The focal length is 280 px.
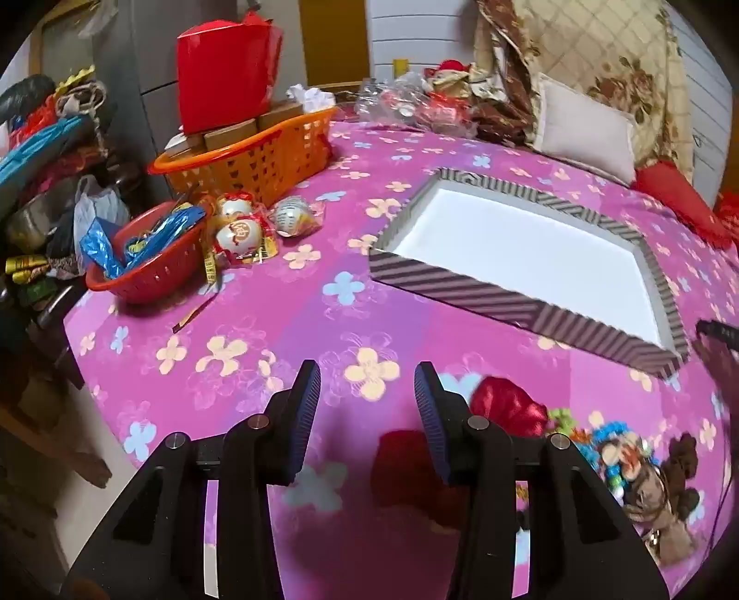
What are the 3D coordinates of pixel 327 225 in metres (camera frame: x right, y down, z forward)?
(-0.046, -0.093, 0.336)

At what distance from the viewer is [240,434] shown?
0.229 feet

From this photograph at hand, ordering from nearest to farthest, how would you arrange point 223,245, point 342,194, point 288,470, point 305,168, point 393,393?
point 288,470 → point 393,393 → point 223,245 → point 342,194 → point 305,168

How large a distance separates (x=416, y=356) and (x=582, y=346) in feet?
0.474

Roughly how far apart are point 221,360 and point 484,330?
0.215m

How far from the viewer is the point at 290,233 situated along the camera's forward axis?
0.302 m

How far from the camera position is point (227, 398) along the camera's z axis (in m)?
0.185

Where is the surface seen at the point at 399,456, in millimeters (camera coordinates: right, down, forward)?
(20, 91, 150)

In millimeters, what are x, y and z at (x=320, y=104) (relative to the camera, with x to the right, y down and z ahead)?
(-76, -335, 395)

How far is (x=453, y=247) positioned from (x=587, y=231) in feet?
0.729

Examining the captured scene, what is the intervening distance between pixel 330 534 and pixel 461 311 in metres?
0.194

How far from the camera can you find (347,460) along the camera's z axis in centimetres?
15.3

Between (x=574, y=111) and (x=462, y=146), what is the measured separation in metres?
0.564

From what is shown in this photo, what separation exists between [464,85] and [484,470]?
1.115 m

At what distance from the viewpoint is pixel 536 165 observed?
1.657 feet

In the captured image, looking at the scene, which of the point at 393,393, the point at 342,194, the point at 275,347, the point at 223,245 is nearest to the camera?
the point at 393,393

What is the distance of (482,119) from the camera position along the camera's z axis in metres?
0.721

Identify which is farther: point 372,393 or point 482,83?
point 482,83

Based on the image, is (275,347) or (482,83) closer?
(275,347)

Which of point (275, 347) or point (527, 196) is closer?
point (275, 347)

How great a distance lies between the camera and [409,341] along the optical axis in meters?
0.213

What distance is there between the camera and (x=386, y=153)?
52.4cm

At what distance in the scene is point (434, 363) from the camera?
0.198 metres
